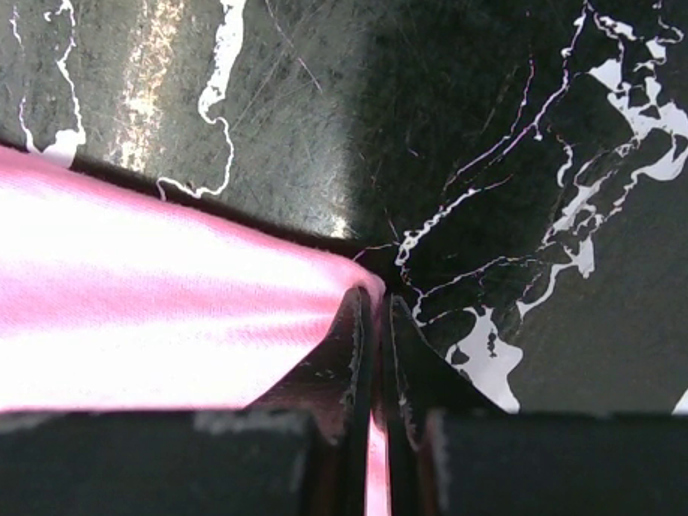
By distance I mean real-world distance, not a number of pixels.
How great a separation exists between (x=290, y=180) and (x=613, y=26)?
0.080 meters

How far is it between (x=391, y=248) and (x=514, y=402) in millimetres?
55

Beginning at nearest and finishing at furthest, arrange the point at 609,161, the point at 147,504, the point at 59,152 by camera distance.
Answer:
the point at 147,504 < the point at 609,161 < the point at 59,152

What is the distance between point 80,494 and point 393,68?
11.2 cm

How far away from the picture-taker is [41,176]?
14.8 cm

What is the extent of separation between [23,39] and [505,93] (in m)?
0.113

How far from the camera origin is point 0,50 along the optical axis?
0.142 metres

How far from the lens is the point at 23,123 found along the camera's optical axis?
148mm

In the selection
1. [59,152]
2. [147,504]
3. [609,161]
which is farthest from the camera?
[59,152]

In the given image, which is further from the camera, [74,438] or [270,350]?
[270,350]

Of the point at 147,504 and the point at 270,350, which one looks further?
the point at 270,350

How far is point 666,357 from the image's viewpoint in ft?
0.475

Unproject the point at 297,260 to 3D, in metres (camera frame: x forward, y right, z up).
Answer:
(0.146, -0.011, 0.000)

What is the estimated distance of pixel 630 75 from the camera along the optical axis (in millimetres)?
119

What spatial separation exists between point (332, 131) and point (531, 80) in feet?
0.151

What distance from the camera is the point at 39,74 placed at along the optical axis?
142 mm

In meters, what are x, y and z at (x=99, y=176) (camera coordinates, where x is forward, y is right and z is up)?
(0.151, -0.061, 0.021)

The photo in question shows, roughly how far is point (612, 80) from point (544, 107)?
15 mm

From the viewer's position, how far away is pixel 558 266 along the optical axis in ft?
0.459

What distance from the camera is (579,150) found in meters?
0.128

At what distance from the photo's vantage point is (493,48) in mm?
122

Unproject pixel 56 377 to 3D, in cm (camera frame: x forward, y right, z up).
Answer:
(17.1, -8.0, -3.3)

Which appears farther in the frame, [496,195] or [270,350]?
[270,350]
